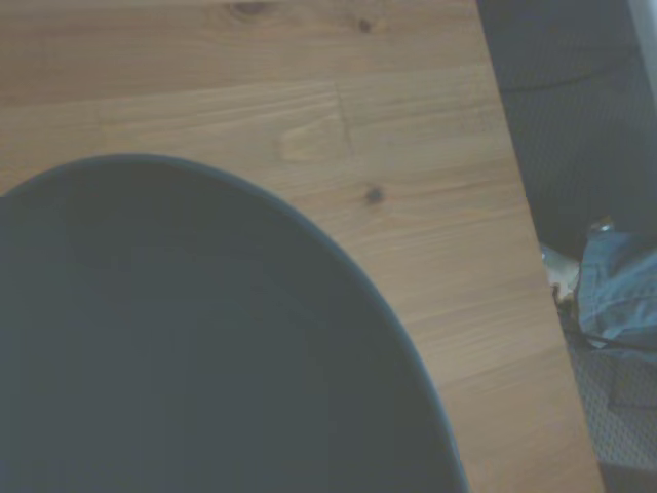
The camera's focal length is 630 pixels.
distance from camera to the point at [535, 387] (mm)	382
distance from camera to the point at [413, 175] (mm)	373
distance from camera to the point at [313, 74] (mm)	358
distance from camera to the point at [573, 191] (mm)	1105
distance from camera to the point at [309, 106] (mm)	354
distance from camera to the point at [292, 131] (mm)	347
